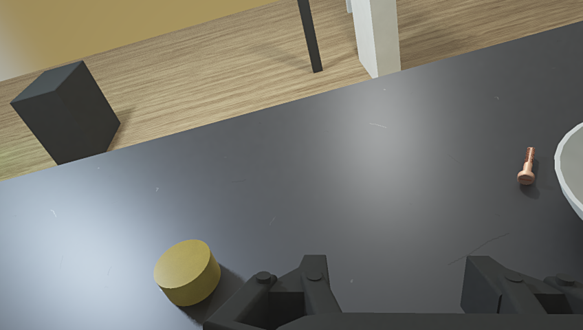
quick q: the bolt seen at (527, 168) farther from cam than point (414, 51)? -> No.
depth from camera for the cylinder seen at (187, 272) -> 27.7 centimeters.
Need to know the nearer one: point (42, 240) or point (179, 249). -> Point (179, 249).
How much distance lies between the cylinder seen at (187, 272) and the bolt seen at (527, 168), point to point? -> 27.4 centimeters.
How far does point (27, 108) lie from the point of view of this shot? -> 202.9 centimeters.
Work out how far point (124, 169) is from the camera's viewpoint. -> 46.6 centimeters.
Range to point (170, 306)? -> 28.5 centimeters.
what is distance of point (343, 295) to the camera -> 25.8 centimeters.
